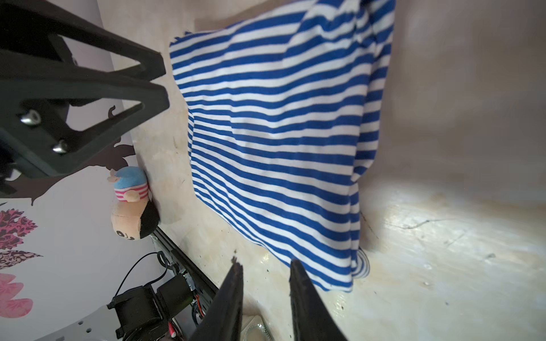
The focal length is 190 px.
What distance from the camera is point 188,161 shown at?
317mm

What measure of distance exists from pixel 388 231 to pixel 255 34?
0.148 metres

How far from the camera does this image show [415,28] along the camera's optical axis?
9.2cm

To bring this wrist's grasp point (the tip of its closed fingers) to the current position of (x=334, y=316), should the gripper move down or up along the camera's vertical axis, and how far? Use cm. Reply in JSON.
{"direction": "down", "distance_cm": 7.8}

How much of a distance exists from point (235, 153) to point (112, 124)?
88 millimetres

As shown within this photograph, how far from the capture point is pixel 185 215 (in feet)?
1.270

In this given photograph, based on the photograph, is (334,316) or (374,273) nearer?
(374,273)

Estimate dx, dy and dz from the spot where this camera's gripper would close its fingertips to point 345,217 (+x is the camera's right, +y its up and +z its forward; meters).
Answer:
(0.044, 0.023, 0.014)

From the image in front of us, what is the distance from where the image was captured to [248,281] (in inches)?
10.70

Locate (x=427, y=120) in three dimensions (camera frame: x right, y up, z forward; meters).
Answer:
(0.082, 0.022, 0.098)

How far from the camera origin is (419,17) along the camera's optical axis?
9.0 centimetres

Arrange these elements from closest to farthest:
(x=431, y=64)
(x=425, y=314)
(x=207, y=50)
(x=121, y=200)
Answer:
(x=431, y=64)
(x=425, y=314)
(x=207, y=50)
(x=121, y=200)

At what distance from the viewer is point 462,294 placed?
0.106m

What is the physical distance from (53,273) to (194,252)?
423 mm

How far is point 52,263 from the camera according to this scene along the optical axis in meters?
0.494

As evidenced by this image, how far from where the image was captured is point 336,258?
114mm

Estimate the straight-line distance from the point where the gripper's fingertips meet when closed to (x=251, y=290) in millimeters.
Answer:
212

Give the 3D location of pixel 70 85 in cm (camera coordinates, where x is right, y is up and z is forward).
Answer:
(-10.4, 3.9, 10.1)

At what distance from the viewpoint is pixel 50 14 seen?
0.117 metres

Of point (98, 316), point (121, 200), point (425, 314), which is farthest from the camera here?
point (121, 200)

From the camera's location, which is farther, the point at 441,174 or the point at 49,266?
the point at 49,266

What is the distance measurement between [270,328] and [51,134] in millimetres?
296

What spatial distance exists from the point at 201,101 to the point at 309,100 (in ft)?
0.391

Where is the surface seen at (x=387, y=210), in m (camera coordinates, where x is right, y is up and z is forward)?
(0.077, -0.027, 0.122)

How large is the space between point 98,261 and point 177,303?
36.3 centimetres

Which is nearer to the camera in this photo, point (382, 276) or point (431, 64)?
point (431, 64)

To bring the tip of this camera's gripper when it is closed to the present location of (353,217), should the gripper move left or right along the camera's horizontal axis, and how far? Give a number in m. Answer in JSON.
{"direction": "right", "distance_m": 0.049}
